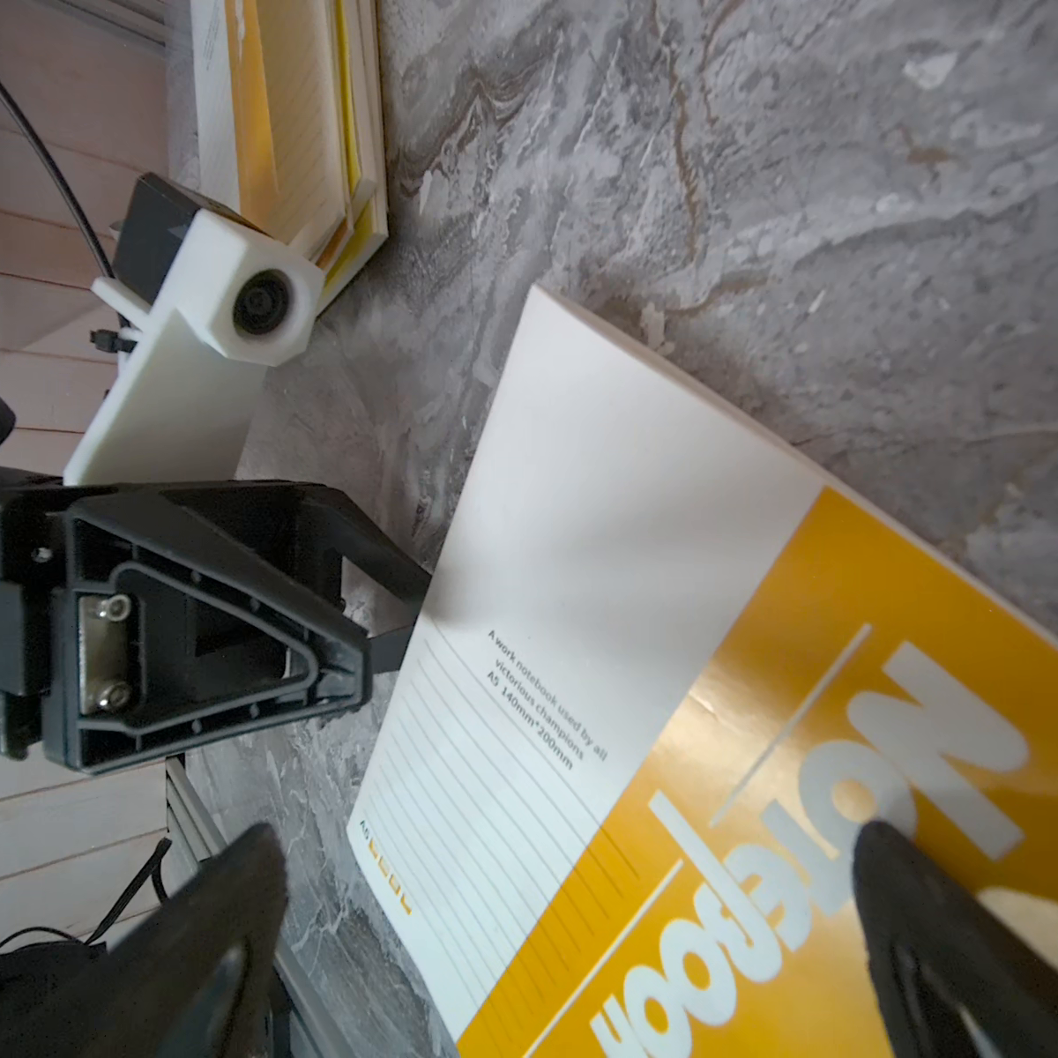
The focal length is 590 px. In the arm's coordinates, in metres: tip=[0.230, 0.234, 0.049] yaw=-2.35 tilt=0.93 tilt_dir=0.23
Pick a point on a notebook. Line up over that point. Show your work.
Notebook: pixel (706, 670)
Spot straight below the gripper: (711, 793)
Error right in the picture ≈ -0.001 m
Error up in the picture ≈ 0.023 m
Picture right, in the arm's axes = (cos(yaw), sin(yaw)) = (cos(-2.35), sin(-2.35)) = (-0.703, -0.711)
Picture up, in the arm's axes = (-sin(yaw), cos(yaw)) = (0.711, -0.703)
Move = error right × picture right + error up × picture up = -0.001 × (-0.703, -0.711) + 0.023 × (0.711, -0.703) = (0.017, -0.015) m
New position = tip + move = (0.230, 0.234) + (0.017, -0.015) = (0.247, 0.219) m
Length of the move = √(0.017² + (-0.015)²) = 0.023 m
Lined up already (within 0.02 m)? 0.023 ≥ 0.02, so no
